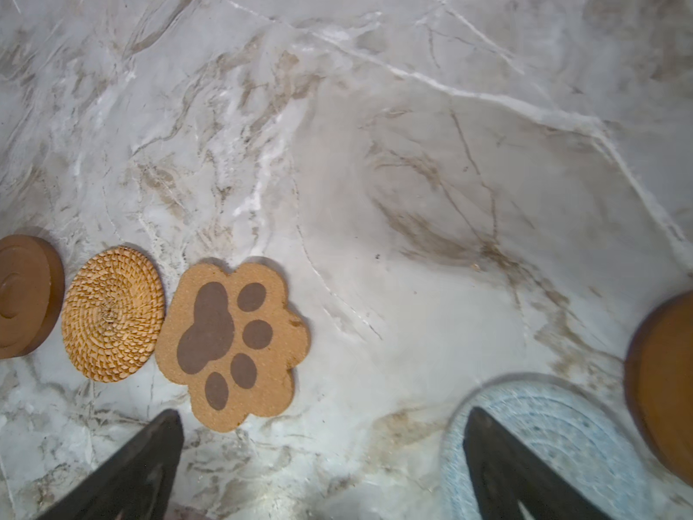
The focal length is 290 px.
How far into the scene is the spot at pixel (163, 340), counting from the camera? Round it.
22 centimeters
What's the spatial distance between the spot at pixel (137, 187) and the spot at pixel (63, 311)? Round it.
12 centimeters
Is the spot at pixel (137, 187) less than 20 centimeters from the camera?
nope
